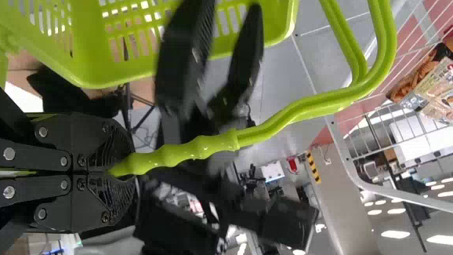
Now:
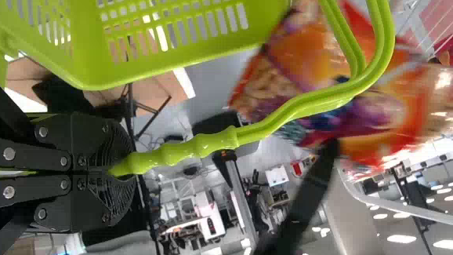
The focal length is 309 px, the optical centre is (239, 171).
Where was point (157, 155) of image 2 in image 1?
moved
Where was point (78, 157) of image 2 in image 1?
on the gripper
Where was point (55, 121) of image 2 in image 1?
on the gripper
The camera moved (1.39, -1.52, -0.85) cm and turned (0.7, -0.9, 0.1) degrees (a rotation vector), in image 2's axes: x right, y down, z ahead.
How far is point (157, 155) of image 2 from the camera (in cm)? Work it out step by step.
In image 1: it moved, so can't triangulate
Depth ≈ 18.2 cm
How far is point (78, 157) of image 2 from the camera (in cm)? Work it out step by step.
In image 1: it moves with the camera, so can't triangulate
Depth ≈ 15.0 cm
